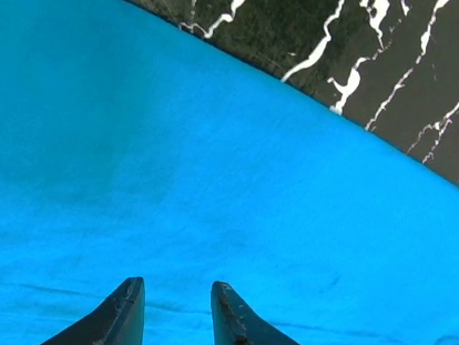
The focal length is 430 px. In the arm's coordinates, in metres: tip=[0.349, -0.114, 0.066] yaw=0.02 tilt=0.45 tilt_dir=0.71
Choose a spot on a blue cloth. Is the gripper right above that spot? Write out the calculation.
Blue cloth: at (40, 145)
Going straight down, the gripper lands at: (137, 214)
Error right in the picture ≈ -0.035 m
Error up in the picture ≈ 0.036 m
Picture right, in the arm's axes = (cos(yaw), sin(yaw)) = (cos(0.02), sin(0.02)) = (1.000, 0.020)
Picture up, in the arm's axes = (-sin(yaw), cos(yaw)) = (-0.020, 1.000)
Move = error right · picture right + error up · picture up = -0.035 · (1.000, 0.020) + 0.036 · (-0.020, 1.000) = (-0.036, 0.035) m
Goal = tip + move = (0.349, -0.114) + (-0.036, 0.035) = (0.313, -0.079) m
Distance to move = √((-0.036)² + 0.035²) = 0.050 m
Lined up (within 0.02 m)? 0.050 ≥ 0.02, so no
